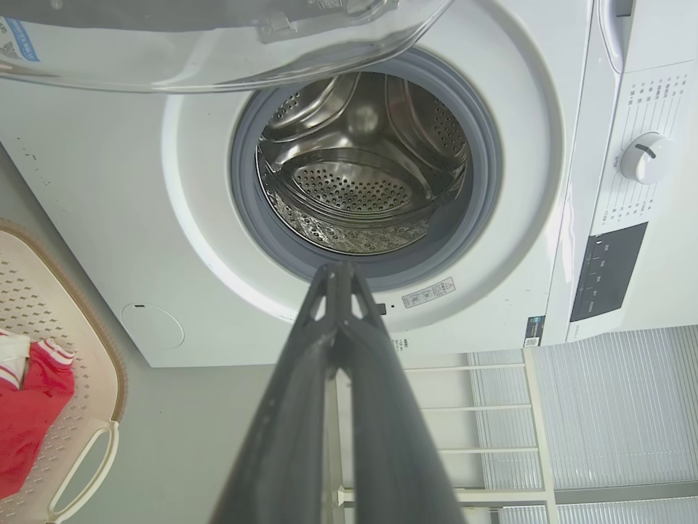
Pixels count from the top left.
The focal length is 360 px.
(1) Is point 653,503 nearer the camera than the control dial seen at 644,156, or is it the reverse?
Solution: the control dial seen at 644,156
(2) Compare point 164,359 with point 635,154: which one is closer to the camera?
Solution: point 635,154
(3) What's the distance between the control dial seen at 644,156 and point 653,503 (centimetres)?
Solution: 211.5 centimetres
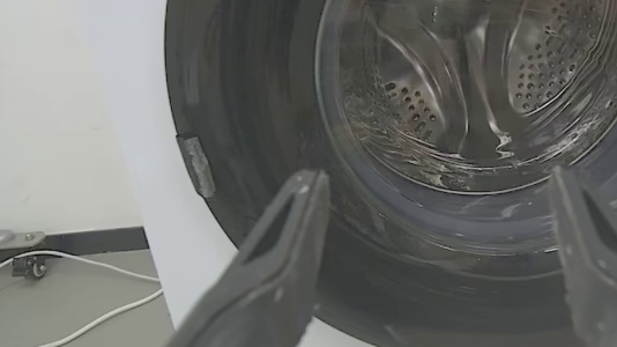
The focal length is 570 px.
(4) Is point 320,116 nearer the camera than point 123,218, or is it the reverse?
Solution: point 320,116
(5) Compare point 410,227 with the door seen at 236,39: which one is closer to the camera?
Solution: the door seen at 236,39
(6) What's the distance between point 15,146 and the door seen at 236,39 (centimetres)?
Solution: 88.8 centimetres
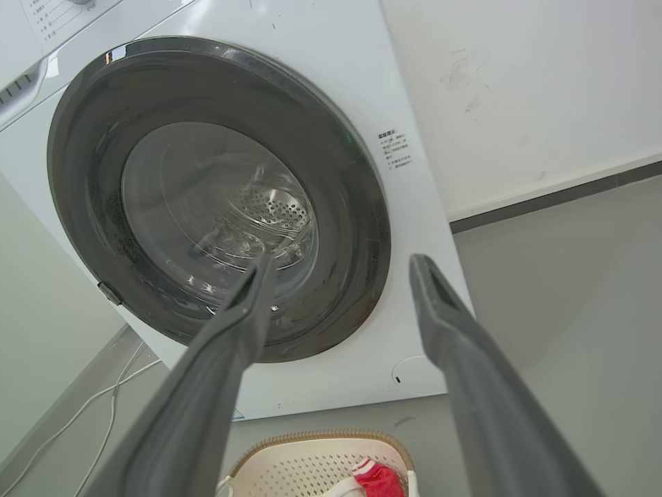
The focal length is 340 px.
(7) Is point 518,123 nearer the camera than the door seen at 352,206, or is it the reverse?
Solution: the door seen at 352,206
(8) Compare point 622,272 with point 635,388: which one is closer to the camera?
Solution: point 635,388
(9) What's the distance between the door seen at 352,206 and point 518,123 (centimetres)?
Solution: 73.5 centimetres
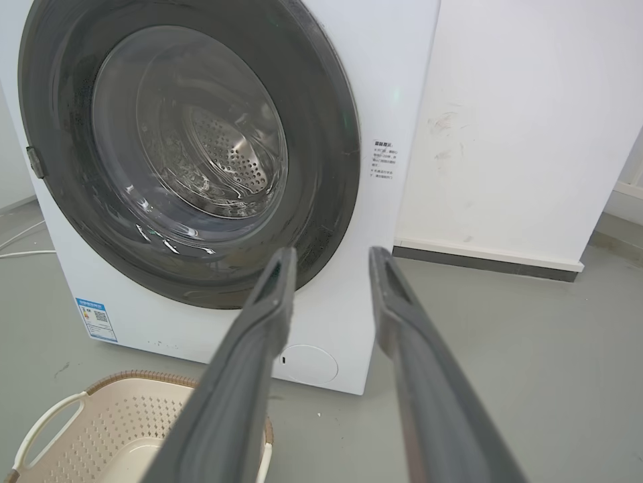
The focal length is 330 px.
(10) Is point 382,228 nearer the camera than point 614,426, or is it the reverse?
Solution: point 382,228
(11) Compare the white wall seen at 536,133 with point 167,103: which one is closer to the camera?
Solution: point 167,103
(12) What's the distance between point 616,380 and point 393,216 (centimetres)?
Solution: 74.7 centimetres
